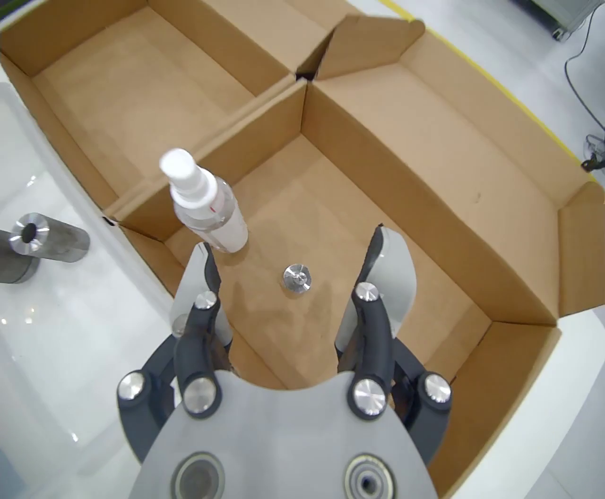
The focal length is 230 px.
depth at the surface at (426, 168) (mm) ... 201
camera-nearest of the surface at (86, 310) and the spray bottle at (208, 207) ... spray bottle at (208, 207)
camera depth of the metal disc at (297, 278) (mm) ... 221
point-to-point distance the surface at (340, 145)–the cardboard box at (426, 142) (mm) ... 86
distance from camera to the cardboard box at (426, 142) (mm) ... 222
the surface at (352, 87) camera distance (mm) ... 226
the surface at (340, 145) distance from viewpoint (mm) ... 238
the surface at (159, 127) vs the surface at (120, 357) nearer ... surface at (120, 357)
